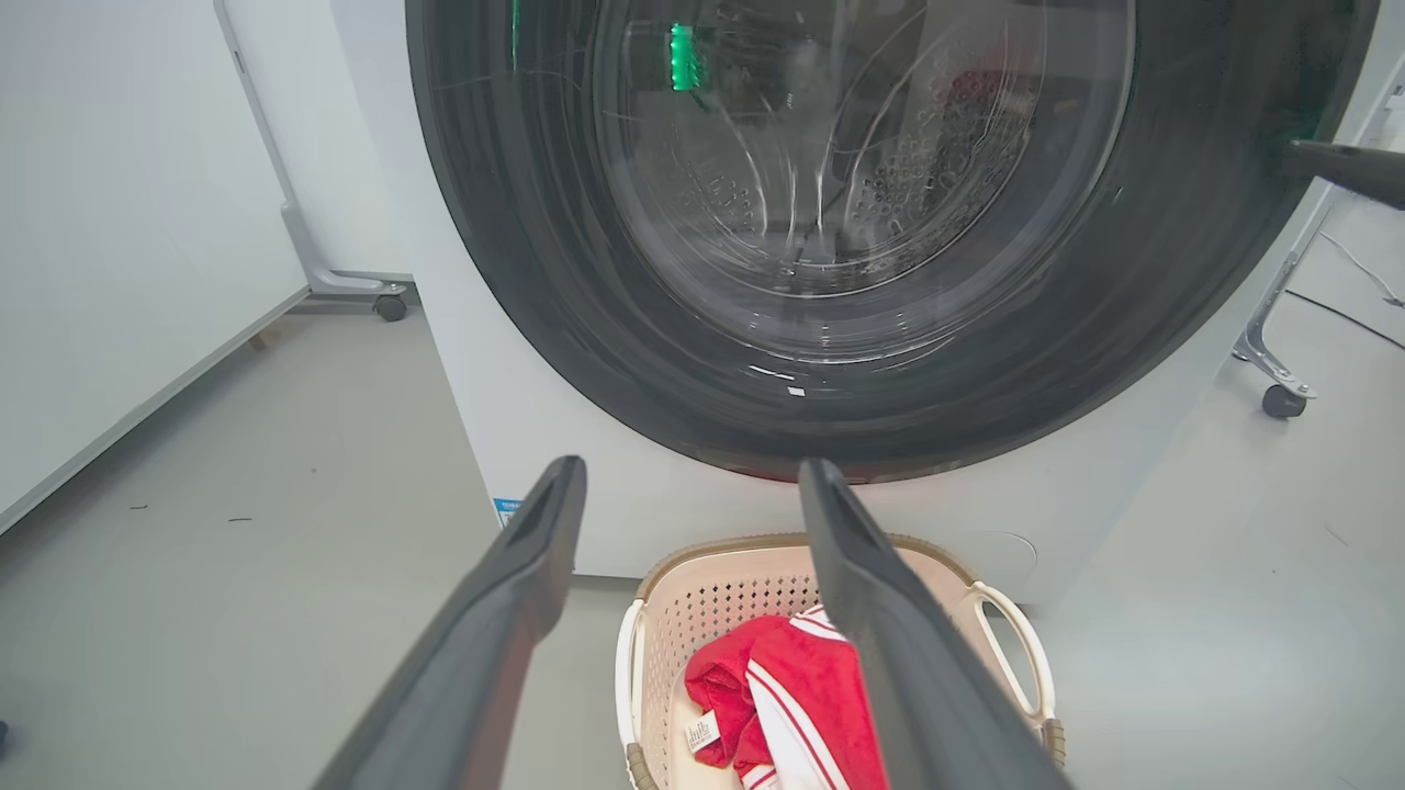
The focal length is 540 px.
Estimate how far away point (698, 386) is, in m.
0.378
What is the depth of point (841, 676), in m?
0.402
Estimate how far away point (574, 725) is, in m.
0.477
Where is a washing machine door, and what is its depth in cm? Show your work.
Location: (1098, 362)
Edges: (463, 241), (1271, 241)
Size in pixels = 1271 - 463 = 808 px
Actual size ≈ 45.4 cm
Distance = focal length * actual size / size in pixels = 540 * 45.4 / 808 = 30.3 cm
